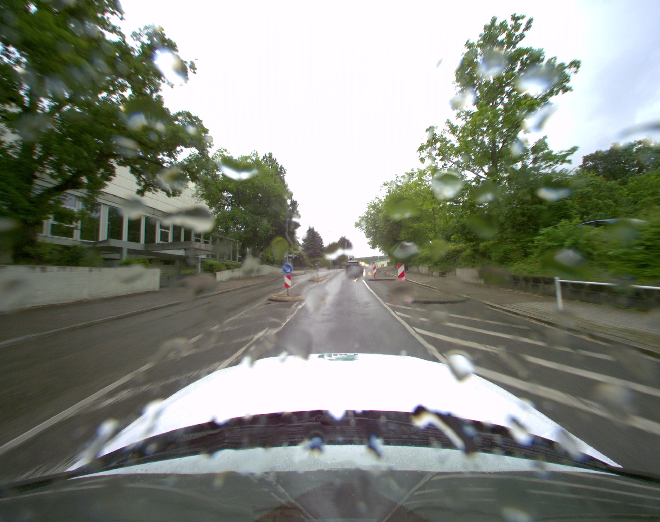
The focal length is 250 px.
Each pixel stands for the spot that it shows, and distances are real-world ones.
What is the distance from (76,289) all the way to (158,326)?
6.78m

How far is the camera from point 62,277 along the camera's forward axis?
9190 mm

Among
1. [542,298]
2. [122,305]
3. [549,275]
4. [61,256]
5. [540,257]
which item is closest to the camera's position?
[542,298]

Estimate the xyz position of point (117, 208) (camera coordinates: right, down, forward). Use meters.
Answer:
(-16.96, -3.94, 19.31)

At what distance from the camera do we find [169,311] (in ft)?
26.6

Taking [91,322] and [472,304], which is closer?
[91,322]

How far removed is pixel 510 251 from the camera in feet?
36.1

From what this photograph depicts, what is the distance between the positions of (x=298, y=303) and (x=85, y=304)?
826 centimetres

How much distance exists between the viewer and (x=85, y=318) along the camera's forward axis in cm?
667

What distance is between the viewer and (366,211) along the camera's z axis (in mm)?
43353

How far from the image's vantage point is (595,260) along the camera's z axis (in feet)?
25.1

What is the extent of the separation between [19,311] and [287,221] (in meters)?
24.5

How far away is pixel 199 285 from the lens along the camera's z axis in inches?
682

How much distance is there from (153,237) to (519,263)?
33477mm

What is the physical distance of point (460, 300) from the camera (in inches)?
337

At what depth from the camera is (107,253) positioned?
51.7 feet

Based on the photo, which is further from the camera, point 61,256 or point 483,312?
point 61,256

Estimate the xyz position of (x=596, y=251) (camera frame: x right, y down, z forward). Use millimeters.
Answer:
(8352, -266, 7875)

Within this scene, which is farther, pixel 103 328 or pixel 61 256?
pixel 61 256

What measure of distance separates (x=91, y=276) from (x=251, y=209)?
51.0 ft

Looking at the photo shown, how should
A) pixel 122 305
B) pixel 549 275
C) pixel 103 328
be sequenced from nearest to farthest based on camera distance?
pixel 103 328, pixel 549 275, pixel 122 305

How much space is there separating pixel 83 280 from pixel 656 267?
1805cm

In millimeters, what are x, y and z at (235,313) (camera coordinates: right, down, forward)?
(-3013, 1627, 7545)
